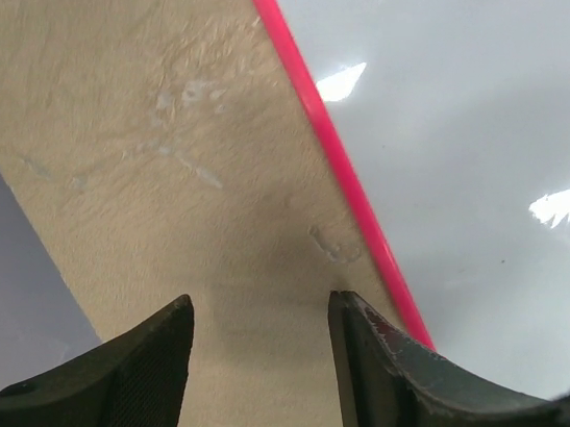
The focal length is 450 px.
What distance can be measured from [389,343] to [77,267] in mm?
126

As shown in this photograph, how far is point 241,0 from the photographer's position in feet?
0.410

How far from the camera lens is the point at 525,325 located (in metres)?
0.137

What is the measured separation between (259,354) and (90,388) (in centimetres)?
10.0

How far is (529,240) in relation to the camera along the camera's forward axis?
0.419 feet

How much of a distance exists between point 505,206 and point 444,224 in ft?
0.058

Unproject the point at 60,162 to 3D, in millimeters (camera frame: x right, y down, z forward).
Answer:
(-78, -18, 158)

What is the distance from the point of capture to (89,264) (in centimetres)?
17.1

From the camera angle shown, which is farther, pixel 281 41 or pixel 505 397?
pixel 281 41

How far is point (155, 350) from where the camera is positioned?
0.102 meters

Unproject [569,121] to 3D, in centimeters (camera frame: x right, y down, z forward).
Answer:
(7.4, -2.4, 11.5)

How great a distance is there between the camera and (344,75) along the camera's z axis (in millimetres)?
125

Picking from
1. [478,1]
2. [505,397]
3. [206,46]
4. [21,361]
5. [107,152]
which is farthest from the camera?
[21,361]

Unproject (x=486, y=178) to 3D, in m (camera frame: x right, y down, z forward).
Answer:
(0.057, -0.010, 0.125)

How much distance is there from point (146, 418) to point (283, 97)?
9.1 cm

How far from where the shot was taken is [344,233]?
141 mm

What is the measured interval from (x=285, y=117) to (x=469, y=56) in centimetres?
5.2

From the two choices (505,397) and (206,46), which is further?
(206,46)

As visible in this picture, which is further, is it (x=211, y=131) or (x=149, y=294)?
(x=149, y=294)

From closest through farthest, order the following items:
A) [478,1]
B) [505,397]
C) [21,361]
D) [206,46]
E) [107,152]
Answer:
1. [505,397]
2. [478,1]
3. [206,46]
4. [107,152]
5. [21,361]

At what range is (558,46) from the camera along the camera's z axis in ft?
0.361

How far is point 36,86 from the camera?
0.150 m

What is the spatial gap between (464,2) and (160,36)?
0.085 meters
